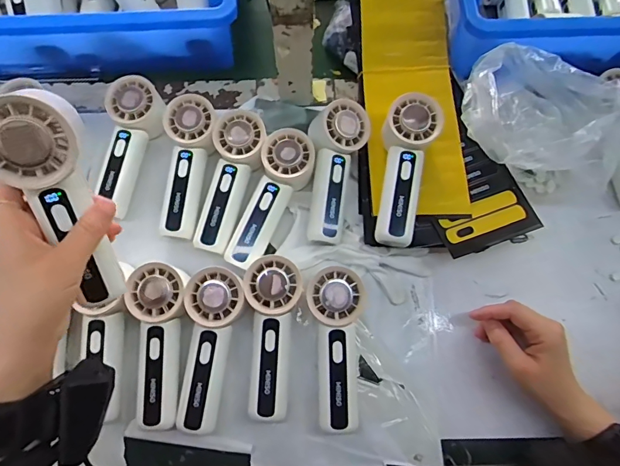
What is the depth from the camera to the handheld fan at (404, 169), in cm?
45.3
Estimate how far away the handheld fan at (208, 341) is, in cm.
41.9
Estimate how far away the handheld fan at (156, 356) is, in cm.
41.9
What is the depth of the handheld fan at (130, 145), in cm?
47.7
